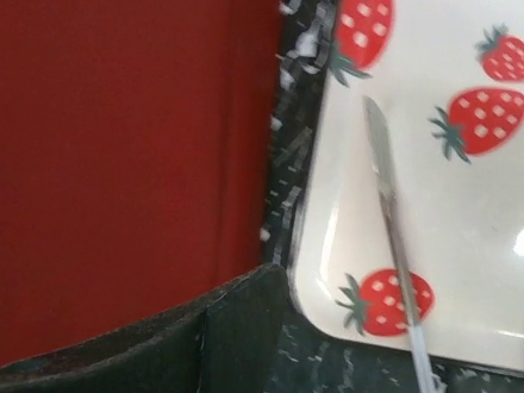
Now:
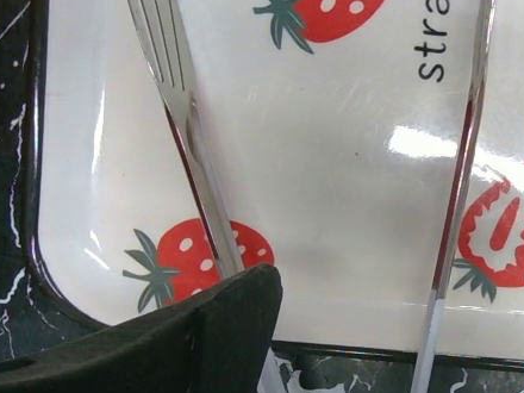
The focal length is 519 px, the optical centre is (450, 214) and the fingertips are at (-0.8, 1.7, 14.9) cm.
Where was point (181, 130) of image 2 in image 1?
[387, 209]
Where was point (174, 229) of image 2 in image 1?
[372, 275]
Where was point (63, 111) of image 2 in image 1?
[318, 196]
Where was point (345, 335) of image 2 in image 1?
[479, 355]
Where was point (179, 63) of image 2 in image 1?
[388, 167]
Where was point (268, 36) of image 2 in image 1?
[442, 152]
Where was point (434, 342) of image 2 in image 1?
out of view
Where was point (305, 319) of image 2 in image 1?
[452, 342]
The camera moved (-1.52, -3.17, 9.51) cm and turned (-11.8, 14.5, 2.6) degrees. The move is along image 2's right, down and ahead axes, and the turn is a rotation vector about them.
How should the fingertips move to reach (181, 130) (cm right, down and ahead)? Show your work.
In image 1: (387, 209)
Lens distortion: small
Without the rotation = (387, 209) rotated by (11.8, -14.5, -2.6) degrees = (240, 102)
Parallax in x = 240 - 181 = 59 px
Pixels from centre = 240 - 450 = -210 px
Depth = (focal length * move right - pixels from centre * move ahead) / parallax = (519 * (-1.52) - (-210) * 9.51) / 59 = (-788.88 - (-1997.1)) / 59 = 1208.22 / 59 = 20.5 cm
Right of the camera = (x - centre x) * depth / focal length = (181 - 450) * 20.5 / 519 = -10.6 cm
Down from the camera = (y - centre y) * depth / focal length = (130 - 214) * 20.5 / 519 = -3.3 cm
Offset = (right, down, depth) - fingertips = (-10.6, -3.3, 20.5) - (-0.8, 1.7, 14.9) = (-9.8, -5.0, 5.6) cm
Between the fingers? no
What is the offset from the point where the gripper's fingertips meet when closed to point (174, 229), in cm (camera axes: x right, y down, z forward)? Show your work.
In image 1: (372, 275)
Lens distortion: small
Without the rotation = (372, 275) rotated by (11.8, -14.5, -2.6) degrees = (230, 175)
Parallax in x = 230 - 174 = 56 px
Pixels from centre = 230 - 450 = -220 px
Depth = (focal length * move right - pixels from centre * move ahead) / parallax = (519 * (-1.52) - (-220) * 9.51) / 56 = (-788.88 - (-2092.2)) / 56 = 1303.32 / 56 = 23.3 cm
Right of the camera ~ -12.6 cm
Down from the camera ~ 0.6 cm
Offset = (right, down, depth) - fingertips = (-12.6, 0.6, 23.3) - (-0.8, 1.7, 14.9) = (-11.8, -1.1, 8.4) cm
Between the fingers? no
